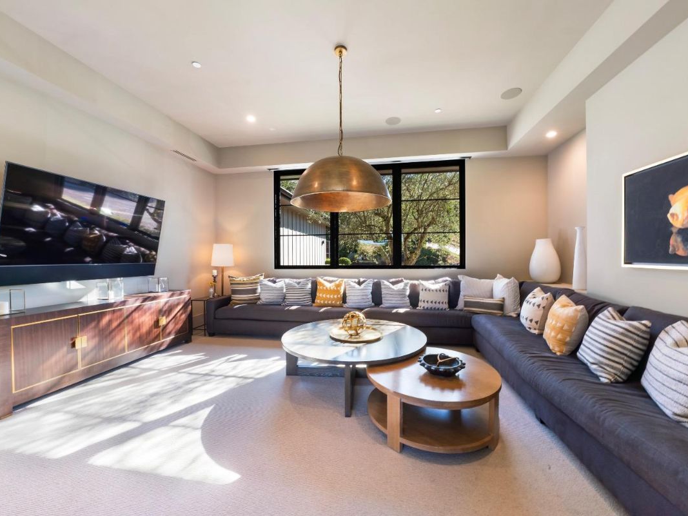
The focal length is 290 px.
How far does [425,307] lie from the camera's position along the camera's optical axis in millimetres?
3967

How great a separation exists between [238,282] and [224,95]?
255 centimetres

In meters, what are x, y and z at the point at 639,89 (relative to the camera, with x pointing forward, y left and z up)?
(2.12, -2.26, 1.28)

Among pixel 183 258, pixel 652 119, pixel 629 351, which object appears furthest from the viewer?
pixel 183 258

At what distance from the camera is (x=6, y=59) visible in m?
2.25

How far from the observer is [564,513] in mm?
1285

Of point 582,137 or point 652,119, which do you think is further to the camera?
point 582,137

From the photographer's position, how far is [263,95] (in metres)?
3.28

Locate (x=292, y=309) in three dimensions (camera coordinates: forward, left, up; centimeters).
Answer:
(414, 73, -74)

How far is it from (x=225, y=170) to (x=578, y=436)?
5.42m

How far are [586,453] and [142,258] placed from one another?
4.44m

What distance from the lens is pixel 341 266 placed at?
4948mm

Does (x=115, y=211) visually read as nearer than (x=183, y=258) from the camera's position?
Yes

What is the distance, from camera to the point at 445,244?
4.67 metres

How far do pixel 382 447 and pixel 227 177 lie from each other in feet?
16.2

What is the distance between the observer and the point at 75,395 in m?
2.52

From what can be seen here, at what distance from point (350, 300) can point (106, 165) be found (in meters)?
3.39

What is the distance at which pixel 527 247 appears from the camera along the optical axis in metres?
4.29

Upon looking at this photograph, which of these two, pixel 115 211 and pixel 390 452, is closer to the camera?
pixel 390 452

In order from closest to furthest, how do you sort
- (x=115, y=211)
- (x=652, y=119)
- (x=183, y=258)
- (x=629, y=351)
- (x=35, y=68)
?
(x=629, y=351) → (x=652, y=119) → (x=35, y=68) → (x=115, y=211) → (x=183, y=258)

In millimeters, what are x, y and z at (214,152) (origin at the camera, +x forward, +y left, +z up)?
(4790, 2134, 1743)

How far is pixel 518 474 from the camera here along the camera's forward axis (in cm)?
152

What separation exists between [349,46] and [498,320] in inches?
124
